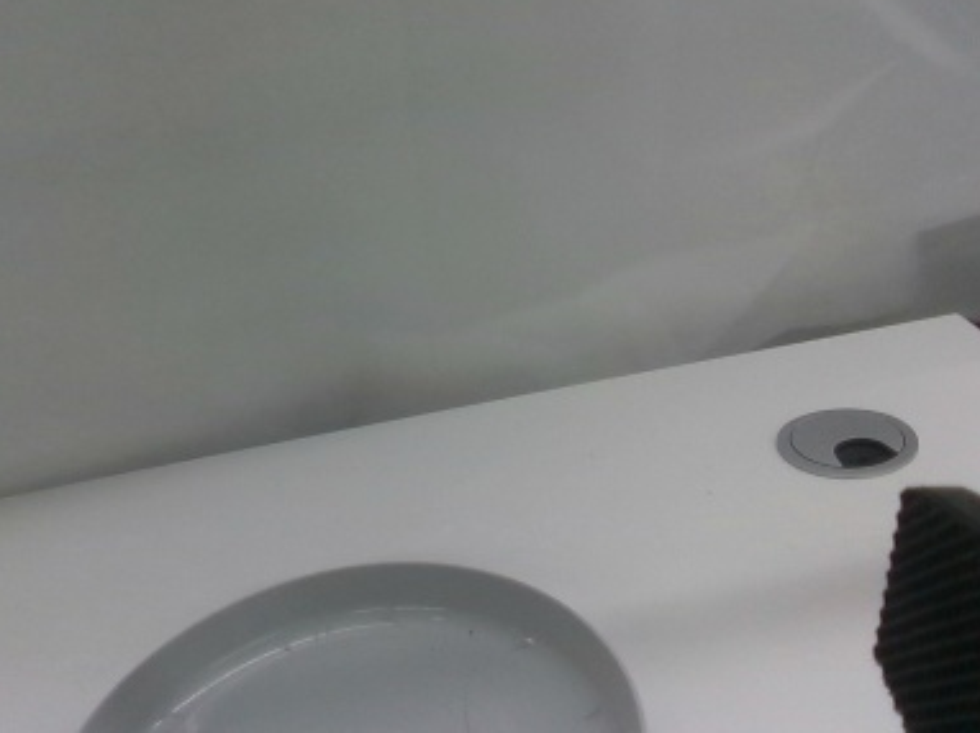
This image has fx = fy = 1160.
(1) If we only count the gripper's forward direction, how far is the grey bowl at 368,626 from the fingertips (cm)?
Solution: 26.6
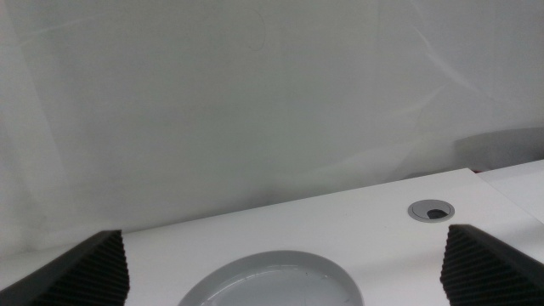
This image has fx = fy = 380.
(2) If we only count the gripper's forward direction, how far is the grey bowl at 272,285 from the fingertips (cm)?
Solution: 24.2
